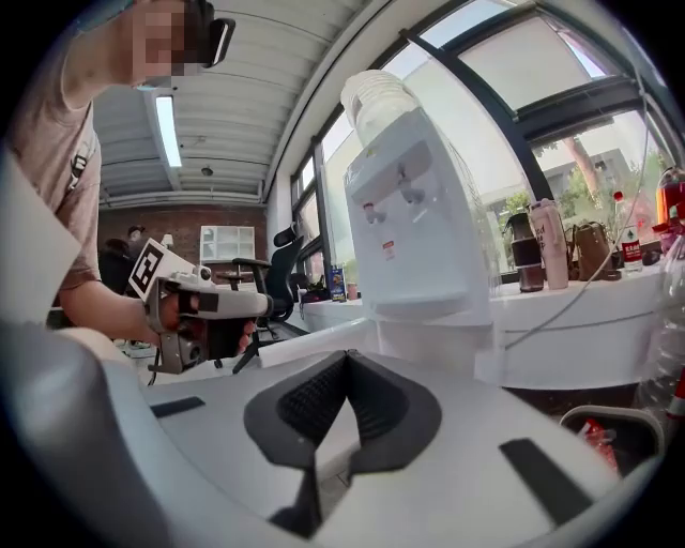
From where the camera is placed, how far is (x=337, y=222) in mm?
1615

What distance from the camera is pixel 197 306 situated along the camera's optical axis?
0.437ft

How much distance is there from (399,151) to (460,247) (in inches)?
9.07

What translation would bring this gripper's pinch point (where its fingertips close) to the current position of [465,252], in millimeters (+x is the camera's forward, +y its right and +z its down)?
(119, 194, -86)

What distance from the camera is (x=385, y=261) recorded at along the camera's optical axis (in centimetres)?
38.7

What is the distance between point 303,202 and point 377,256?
7.275 ft

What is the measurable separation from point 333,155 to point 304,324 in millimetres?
1884

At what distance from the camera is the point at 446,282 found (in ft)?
0.859

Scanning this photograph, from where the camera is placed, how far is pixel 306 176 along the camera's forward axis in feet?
7.299

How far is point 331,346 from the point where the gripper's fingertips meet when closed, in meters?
0.248

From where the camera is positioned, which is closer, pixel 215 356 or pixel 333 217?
pixel 215 356

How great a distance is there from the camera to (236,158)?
81.34 inches

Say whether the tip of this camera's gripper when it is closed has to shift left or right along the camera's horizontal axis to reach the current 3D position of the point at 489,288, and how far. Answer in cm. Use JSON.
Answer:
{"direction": "right", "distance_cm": 22.3}

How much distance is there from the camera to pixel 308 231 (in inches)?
85.85

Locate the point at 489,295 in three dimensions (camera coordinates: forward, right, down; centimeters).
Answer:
(19.8, 21.3, 3.5)

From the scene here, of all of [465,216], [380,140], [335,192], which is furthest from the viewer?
[335,192]

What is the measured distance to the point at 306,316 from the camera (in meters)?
1.527

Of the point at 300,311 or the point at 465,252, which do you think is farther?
the point at 300,311

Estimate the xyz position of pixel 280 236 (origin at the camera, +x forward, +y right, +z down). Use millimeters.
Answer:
(1499, -653, -357)

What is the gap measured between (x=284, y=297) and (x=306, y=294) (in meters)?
0.523

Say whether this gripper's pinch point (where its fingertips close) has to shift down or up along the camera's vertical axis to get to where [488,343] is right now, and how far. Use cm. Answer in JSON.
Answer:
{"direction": "down", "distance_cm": 6.8}

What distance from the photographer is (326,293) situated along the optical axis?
1641 millimetres

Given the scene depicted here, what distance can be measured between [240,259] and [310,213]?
1465 mm

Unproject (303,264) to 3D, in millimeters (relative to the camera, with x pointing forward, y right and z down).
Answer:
(2443, -683, -118)

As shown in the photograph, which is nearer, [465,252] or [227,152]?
[465,252]

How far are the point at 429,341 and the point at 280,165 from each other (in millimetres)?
2939

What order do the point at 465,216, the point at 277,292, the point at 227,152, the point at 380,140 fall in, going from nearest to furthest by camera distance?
the point at 465,216 → the point at 380,140 → the point at 277,292 → the point at 227,152
